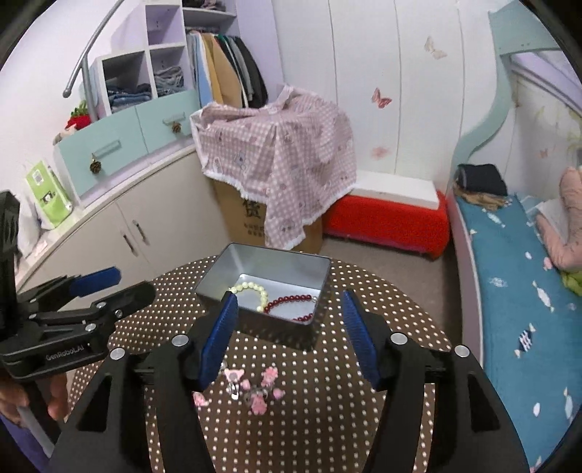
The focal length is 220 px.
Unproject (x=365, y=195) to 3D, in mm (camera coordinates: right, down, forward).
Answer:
(444, -266, 1194)

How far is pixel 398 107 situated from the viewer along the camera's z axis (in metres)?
1.047

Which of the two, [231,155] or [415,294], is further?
[415,294]

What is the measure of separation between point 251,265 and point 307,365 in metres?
0.160

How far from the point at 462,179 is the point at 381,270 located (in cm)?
71.6

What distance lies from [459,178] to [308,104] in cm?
94.6

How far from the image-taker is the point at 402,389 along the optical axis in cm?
4.9

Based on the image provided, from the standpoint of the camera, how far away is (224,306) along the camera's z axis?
10.0cm

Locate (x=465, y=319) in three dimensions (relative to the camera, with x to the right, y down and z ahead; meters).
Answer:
(0.656, 0.282, 0.596)

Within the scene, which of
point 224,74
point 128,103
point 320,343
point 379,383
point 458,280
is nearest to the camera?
point 379,383

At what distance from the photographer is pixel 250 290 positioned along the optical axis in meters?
0.318

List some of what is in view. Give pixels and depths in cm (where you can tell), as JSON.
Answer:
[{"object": "pink checked cloth", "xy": [283, 152], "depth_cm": 77.2}, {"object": "dark red bead bracelet", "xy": [291, 302]}, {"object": "grey metal box", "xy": [218, 274], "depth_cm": 28.9}, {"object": "round dotted table", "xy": [327, 418], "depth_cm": 17.4}, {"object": "red stool", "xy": [385, 218], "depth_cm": 117.5}, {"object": "blue sheet", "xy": [509, 276]}]

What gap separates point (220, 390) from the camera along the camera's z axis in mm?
208

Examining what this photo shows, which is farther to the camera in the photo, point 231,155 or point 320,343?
point 231,155

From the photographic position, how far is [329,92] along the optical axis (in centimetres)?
117.1

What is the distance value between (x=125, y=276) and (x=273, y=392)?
2.700 ft

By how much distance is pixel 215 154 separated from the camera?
0.916 metres

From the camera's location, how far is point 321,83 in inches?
45.25
